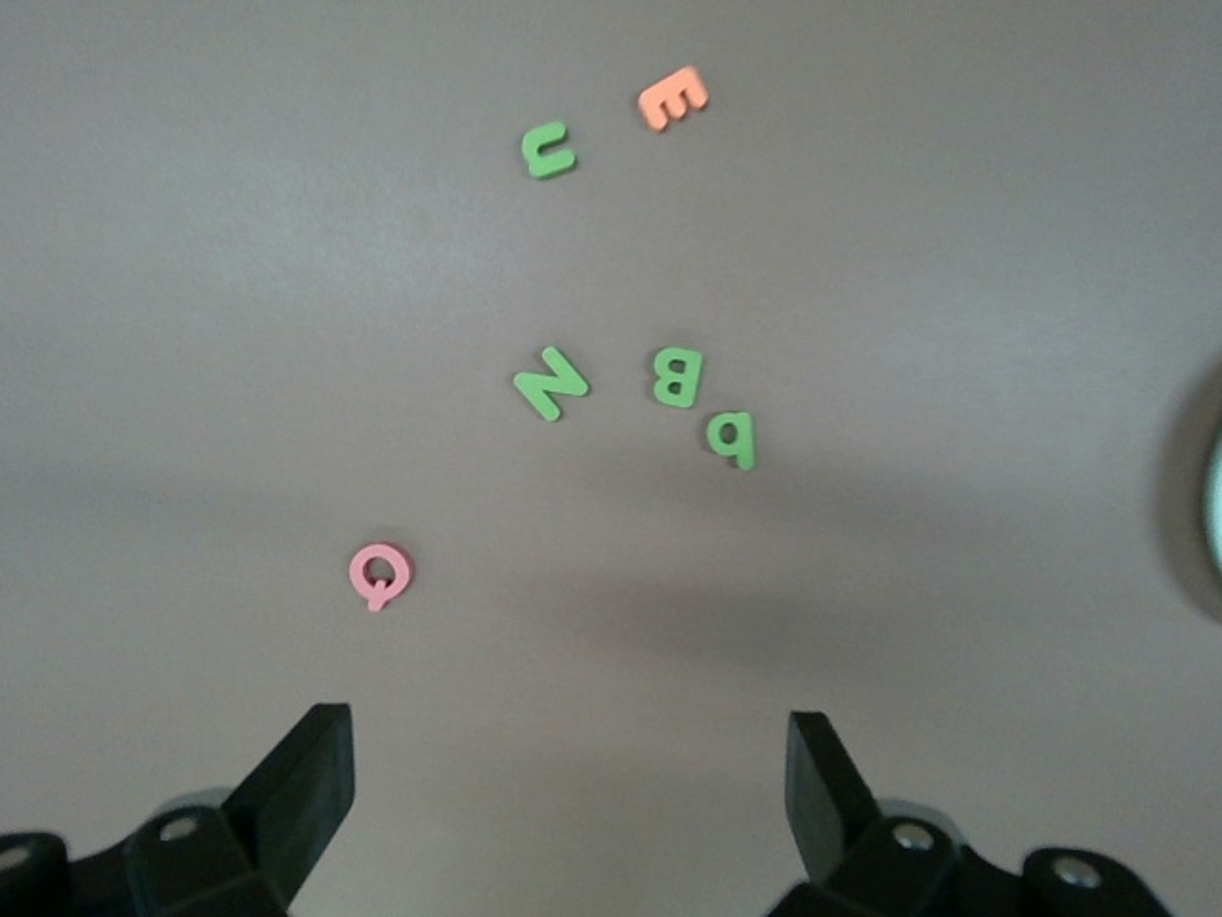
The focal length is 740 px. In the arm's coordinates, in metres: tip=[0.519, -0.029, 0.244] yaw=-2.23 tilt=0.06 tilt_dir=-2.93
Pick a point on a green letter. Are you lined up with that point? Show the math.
Green letter: pixel (676, 363)
Spot straight below the gripper: (577, 519)
Gap right in the image ~ 0.056 m
Gap up in the image ~ 0.085 m
Image right, in the arm's axes = (cos(yaw), sin(yaw)) = (cos(-2.23), sin(-2.23)) = (-0.612, -0.790)
Image up, in the arm's axes = (-sin(yaw), cos(yaw)) = (0.790, -0.612)
Move = gap right * image right + gap up * image up = 0.056 * (-0.612, -0.790) + 0.085 * (0.790, -0.612) = (0.033, -0.096) m
New position = tip + move = (0.519, -0.029) + (0.033, -0.096) = (0.552, -0.125) m
Length of the move = sqrt(0.033**2 + (-0.096)**2) = 0.102 m
Lined up (within 0.02 m)? 0.102 >= 0.02, so no
